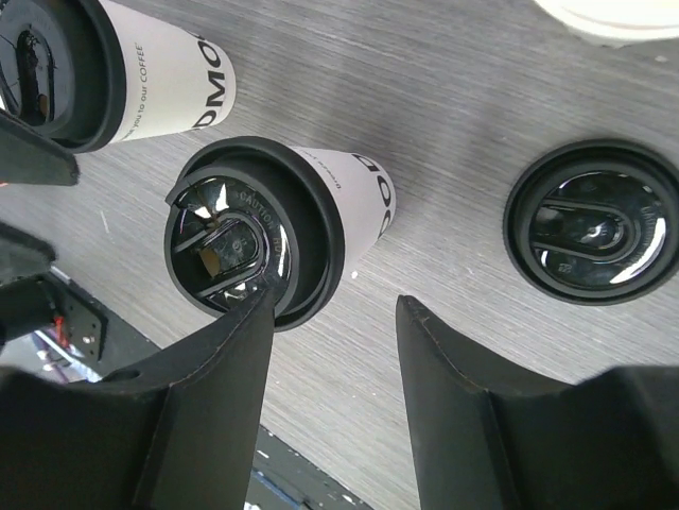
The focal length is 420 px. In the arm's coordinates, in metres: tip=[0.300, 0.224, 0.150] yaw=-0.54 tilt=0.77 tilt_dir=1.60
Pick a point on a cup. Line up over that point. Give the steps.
Cup: pixel (98, 73)
Going straight down, the gripper lands at: (435, 236)
Gap right in the image ~ -0.144 m
Gap up in the image ~ 0.091 m
Image right, in the arm's axes = (cos(yaw), sin(yaw)) = (cos(-0.54), sin(-0.54)) = (0.858, -0.514)
Image up, in the arm's axes = (-sin(yaw), cos(yaw)) = (0.514, 0.858)
Move = gap right * image right + gap up * image up = -0.144 * (0.858, -0.514) + 0.091 * (0.514, 0.858) = (-0.077, 0.152) m
New position = tip + move = (0.300, 0.224) + (-0.077, 0.152) = (0.223, 0.376) m
Length of the move = sqrt((-0.077)**2 + 0.152**2) = 0.170 m
Lined up already (within 0.02 m)? 0.170 >= 0.02, so no
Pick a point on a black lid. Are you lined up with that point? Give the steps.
Black lid: pixel (592, 213)
Going straight down, the gripper lands at: (435, 236)
Gap right in the image ~ 0.085 m
Gap up in the image ~ 0.024 m
Image right, in the arm's axes = (cos(yaw), sin(yaw)) = (cos(-0.54), sin(-0.54)) = (0.858, -0.514)
Image up, in the arm's axes = (-sin(yaw), cos(yaw)) = (0.514, 0.858)
Move = gap right * image right + gap up * image up = 0.085 * (0.858, -0.514) + 0.024 * (0.514, 0.858) = (0.085, -0.023) m
New position = tip + move = (0.300, 0.224) + (0.085, -0.023) = (0.385, 0.201) m
Length of the move = sqrt(0.085**2 + (-0.023)**2) = 0.088 m
Lined up (within 0.02 m)? 0.088 >= 0.02, so no
